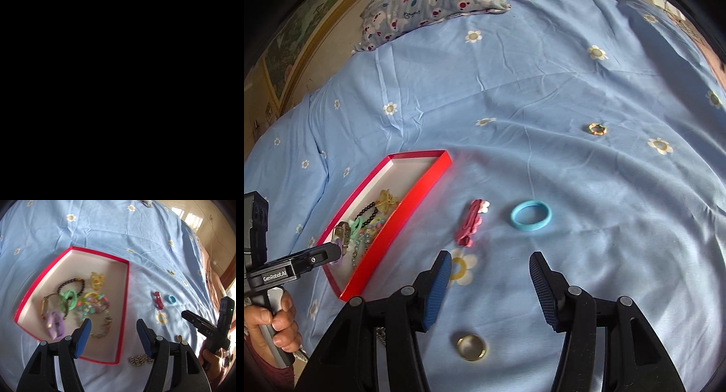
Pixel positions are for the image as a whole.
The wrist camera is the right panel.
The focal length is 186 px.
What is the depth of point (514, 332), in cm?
11.4
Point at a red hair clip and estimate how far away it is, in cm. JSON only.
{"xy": [471, 222], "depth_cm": 19.9}
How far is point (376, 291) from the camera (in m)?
0.178
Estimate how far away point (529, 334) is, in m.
0.109
